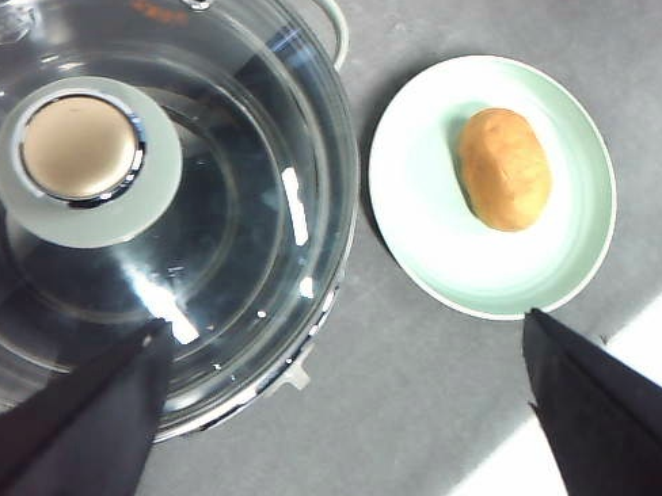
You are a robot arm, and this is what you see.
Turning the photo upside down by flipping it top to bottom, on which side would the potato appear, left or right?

Right.

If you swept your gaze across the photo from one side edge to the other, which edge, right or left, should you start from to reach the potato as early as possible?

Right.

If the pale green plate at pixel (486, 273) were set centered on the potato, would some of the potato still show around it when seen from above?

No.

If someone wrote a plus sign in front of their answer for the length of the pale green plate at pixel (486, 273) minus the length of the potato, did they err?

No.

